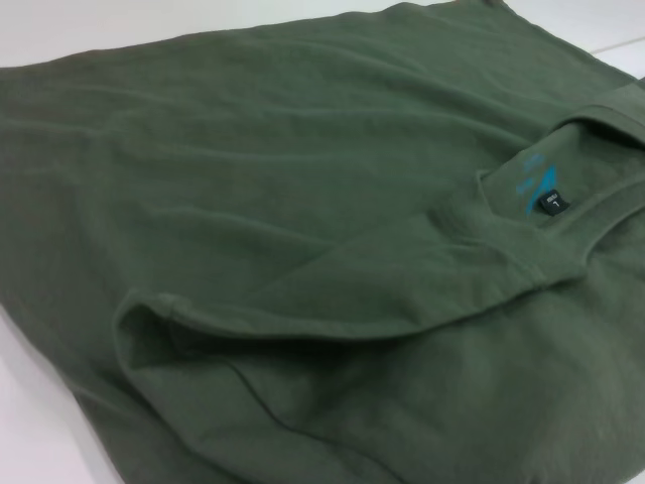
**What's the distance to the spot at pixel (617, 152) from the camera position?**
14.5 inches

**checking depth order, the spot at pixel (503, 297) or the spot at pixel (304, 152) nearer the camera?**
The spot at pixel (503, 297)

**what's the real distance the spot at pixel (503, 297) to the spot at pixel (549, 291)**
1.1 inches

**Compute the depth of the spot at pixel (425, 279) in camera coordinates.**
11.9 inches

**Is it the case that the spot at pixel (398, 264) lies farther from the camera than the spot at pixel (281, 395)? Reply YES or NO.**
YES

